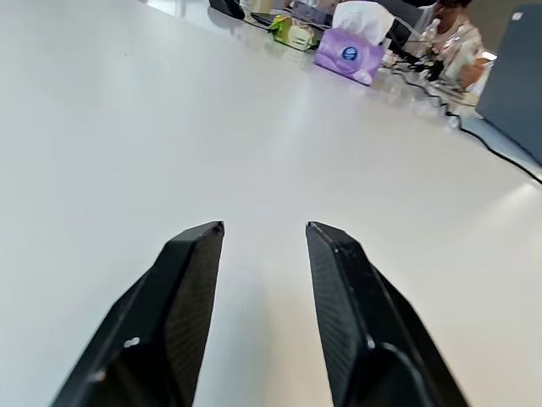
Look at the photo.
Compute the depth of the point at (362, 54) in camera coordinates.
About 19.4 in.
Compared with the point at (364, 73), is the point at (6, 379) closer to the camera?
Yes.
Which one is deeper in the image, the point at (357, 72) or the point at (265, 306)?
The point at (357, 72).
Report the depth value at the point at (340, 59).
About 20.0 in.
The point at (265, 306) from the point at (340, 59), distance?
About 21.5 in.
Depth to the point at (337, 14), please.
About 20.3 in.
